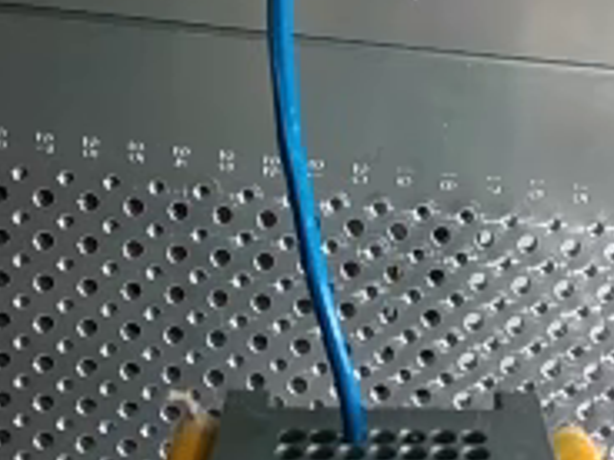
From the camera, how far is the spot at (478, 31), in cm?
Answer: 43.4 cm
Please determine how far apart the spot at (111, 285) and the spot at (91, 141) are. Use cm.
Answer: 6.6 cm
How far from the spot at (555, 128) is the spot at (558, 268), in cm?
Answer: 6.4 cm
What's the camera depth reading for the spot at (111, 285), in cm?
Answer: 46.9 cm
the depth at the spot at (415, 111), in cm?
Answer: 44.3 cm
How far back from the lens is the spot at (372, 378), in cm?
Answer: 47.4 cm
